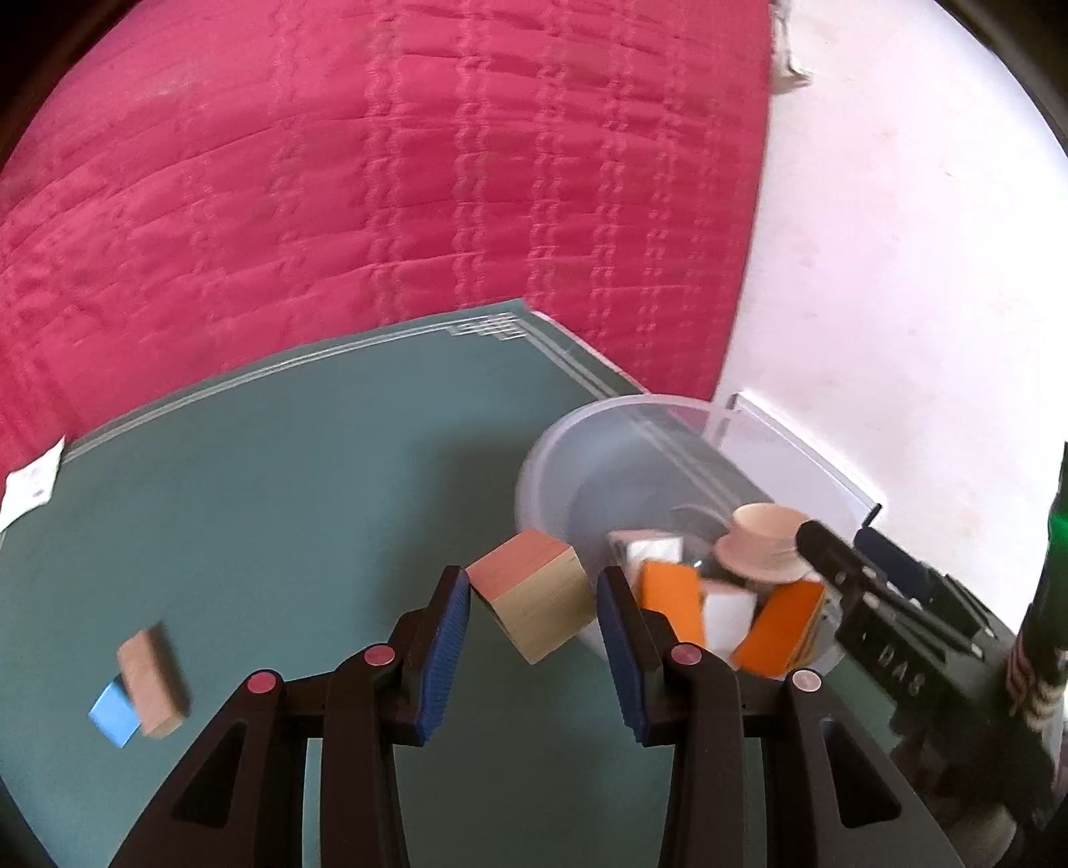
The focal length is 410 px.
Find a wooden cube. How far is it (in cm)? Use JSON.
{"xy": [532, 579], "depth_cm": 11.7}
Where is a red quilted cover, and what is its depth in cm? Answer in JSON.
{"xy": [239, 182], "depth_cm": 25.0}
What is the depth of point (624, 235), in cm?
51.4
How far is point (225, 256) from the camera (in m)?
0.29
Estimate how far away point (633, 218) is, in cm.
50.2
